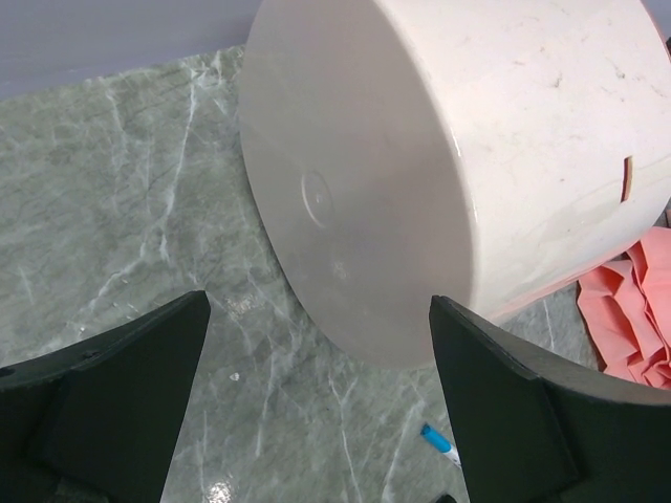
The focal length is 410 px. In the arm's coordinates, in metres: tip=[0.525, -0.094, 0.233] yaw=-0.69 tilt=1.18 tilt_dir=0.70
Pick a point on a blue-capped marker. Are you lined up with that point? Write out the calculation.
Blue-capped marker: at (430, 434)
Spot straight below the gripper: (224, 336)
Gap right in the picture ≈ 0.201 m
Gap up in the picture ≈ -0.087 m
Picture right, in the arm's axes = (cos(yaw), sin(yaw)) = (cos(-0.69), sin(-0.69)) = (0.771, -0.637)
Picture up, in the arm's axes = (-sin(yaw), cos(yaw)) = (0.637, 0.771)
Move = gap right · picture right + gap up · picture up = 0.201 · (0.771, -0.637) + (-0.087) · (0.637, 0.771) = (0.100, -0.195) m
Target = tip + move = (0.525, -0.094) + (0.100, -0.195) = (0.625, -0.289) m
Distance to move = √(0.100² + (-0.195)²) = 0.219 m
Lined up (within 0.02 m)? 0.219 ≥ 0.02, so no
